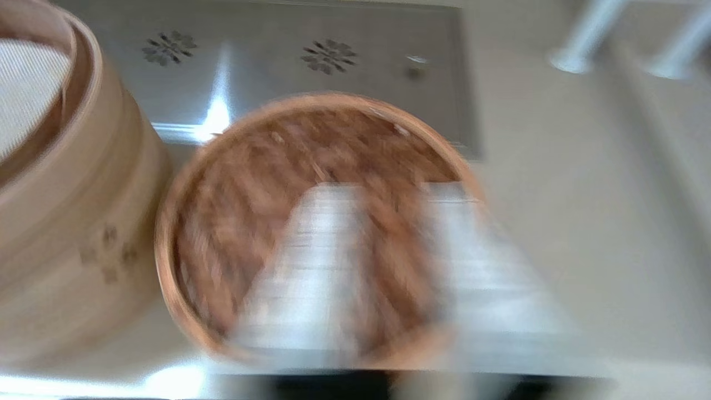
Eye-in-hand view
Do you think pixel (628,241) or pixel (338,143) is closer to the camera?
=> Pixel (338,143) is nearer the lens.
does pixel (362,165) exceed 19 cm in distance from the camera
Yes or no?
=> yes
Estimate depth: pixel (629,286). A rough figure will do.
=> Somewhere near 41 cm.
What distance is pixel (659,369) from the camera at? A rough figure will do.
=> Its depth is about 36 cm.
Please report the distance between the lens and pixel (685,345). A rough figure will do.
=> Roughly 37 cm from the viewpoint.
